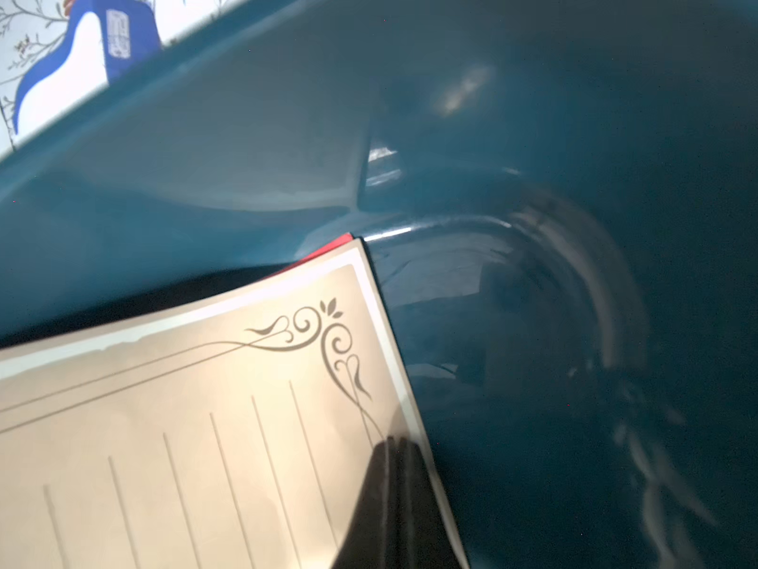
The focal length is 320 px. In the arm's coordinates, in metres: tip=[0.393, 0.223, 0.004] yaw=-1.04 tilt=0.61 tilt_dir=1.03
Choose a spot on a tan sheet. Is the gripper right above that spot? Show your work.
Tan sheet: at (167, 443)
Going straight down, the gripper lands at: (402, 461)
Error right in the image ≈ -0.058 m
Error up in the image ≈ 0.008 m
Image right, in the arm's axes = (cos(yaw), sin(yaw)) = (cos(-1.04), sin(-1.04)) = (0.506, -0.862)
Image up, in the arm's axes = (-sin(yaw), cos(yaw)) = (0.862, 0.506)
Move = error right · image right + error up · image up = -0.058 · (0.506, -0.862) + 0.008 · (0.862, 0.506) = (-0.022, 0.054) m
New position = tip + move = (0.393, 0.223) + (-0.022, 0.054) = (0.371, 0.277) m
Distance to move = √((-0.022)² + 0.054²) = 0.058 m
Lined up (within 0.02 m)? 0.058 ≥ 0.02, so no
